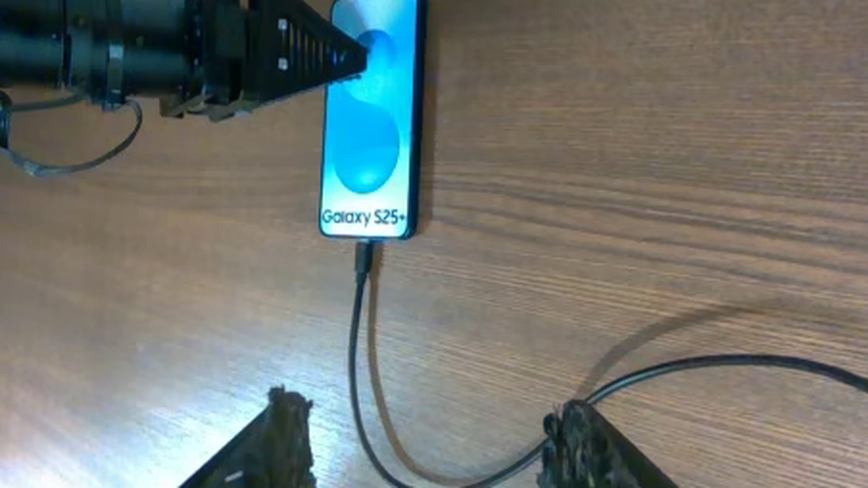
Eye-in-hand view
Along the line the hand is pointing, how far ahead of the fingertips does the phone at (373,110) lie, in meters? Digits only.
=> 0.304
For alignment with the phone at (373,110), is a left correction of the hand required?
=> Yes.
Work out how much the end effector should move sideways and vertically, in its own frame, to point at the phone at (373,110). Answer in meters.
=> left by 0.042; down by 0.041
